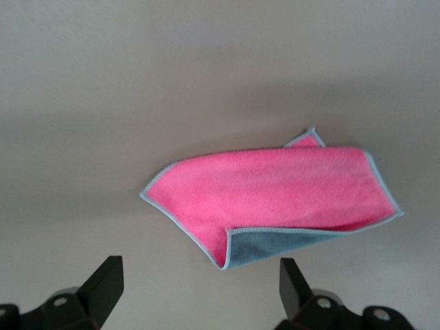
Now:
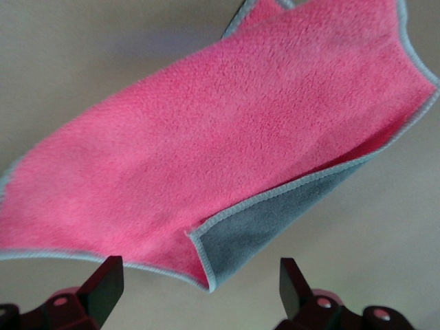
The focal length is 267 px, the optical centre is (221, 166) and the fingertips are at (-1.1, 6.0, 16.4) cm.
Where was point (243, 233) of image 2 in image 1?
[254, 245]
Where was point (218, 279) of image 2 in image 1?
[231, 263]
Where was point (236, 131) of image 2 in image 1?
[273, 189]
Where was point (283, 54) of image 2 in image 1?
[308, 164]
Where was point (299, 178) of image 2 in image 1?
[297, 228]
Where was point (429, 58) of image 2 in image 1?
[398, 194]
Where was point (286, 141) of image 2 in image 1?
[297, 205]
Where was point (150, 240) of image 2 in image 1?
[205, 225]
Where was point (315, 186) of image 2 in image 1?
[304, 237]
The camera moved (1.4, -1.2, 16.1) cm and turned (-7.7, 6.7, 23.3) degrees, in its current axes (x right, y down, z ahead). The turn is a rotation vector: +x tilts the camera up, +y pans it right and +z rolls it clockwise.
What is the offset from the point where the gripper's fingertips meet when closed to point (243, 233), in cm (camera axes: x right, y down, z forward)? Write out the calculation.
Same point in image 1: (254, 245)
Lens distortion: small
Without the rotation = (254, 245) rotated by (7.7, -6.7, -23.3) degrees = (243, 195)
Parallax in y = 195 - 233 = -38 px
Pixels from centre = 195 - 166 = 29 px
Depth = (focal length * move down - pixels from centre * move ahead) / parallax = (267 * (-1.2) - 29 * 16.1) / (-38) = (-320.4 - 466.9) / (-38) = -787.3 / (-38) = 20.7 cm
Right of the camera = (x - centre x) * depth / focal length = (243 - 221) * 20.7 / 267 = 1.7 cm
Down from the camera = (y - centre y) * depth / focal length = (233 - 166) * 20.7 / 267 = 5.2 cm
Offset = (right, down, depth) - fingertips = (1.7, 5.2, 20.7) - (-1.1, 6.0, 16.4) = (2.8, -0.8, 4.3) cm
Between the fingers? no
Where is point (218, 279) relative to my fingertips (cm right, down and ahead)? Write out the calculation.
Same point in image 1: (231, 263)
Lens distortion: small
Without the rotation = (231, 263) rotated by (7.7, -6.7, -23.3) degrees = (230, 219)
Parallax in y = 219 - 279 = -60 px
Pixels from centre = 219 - 166 = 53 px
Depth = (focal length * move down - pixels from centre * move ahead) / parallax = (267 * (-1.2) - 53 * 16.1) / (-60) = (-320.4 - 853.3) / (-60) = -1173.7 / (-60) = 19.6 cm
Right of the camera = (x - centre x) * depth / focal length = (218 - 221) * 19.6 / 267 = -0.2 cm
Down from the camera = (y - centre y) * depth / focal length = (279 - 166) * 19.6 / 267 = 8.3 cm
Offset = (right, down, depth) - fingertips = (-0.2, 8.3, 19.6) - (-1.1, 6.0, 16.4) = (0.9, 2.3, 3.2) cm
Between the fingers? no
